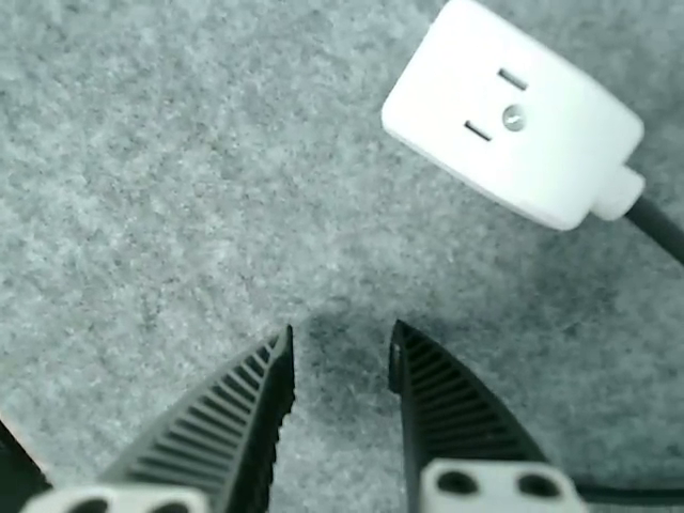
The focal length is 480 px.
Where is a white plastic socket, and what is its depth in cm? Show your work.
Location: (485, 102)
Endpoints: (413, 56), (637, 198)
Apparent span = sqrt((637 - 413)^2 + (198 - 56)^2) = 265 px
True span: about 5.4 cm
Distance from the camera = focal length * true span / apparent span = 480 * 5.4 / 265 = 9.8 cm
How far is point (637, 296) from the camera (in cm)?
12.0
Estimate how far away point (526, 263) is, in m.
0.120
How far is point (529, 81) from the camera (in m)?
0.094
